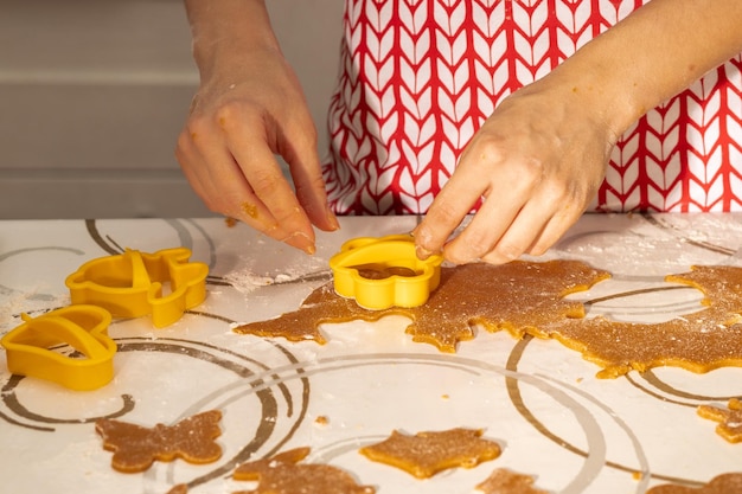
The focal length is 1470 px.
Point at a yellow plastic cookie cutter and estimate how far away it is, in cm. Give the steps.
Location: (141, 284)
Opposite edges: (65, 283), (205, 283)
Span in pixels = 205 - 65 = 140 px
True span ≈ 8.5 cm
Depth = focal length × true span / span in pixels = 1470 × 8.5 / 140 = 89.2 cm
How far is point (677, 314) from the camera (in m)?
0.882
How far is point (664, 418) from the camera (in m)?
0.781
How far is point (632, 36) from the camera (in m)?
0.909
